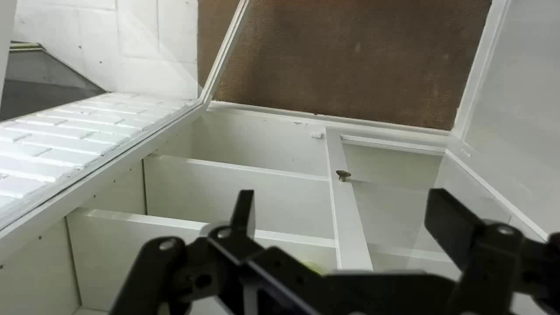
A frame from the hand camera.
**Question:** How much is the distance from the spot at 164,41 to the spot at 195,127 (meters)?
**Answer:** approx. 0.415 m

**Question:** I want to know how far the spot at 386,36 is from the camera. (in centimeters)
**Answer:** approx. 122.0 cm

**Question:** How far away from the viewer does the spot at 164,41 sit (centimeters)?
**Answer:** approx. 137.3 cm

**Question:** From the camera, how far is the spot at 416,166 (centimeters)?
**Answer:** approx. 122.7 cm

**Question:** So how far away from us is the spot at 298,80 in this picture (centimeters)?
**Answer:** approx. 132.0 cm

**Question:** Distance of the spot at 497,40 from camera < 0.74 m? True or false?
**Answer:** false

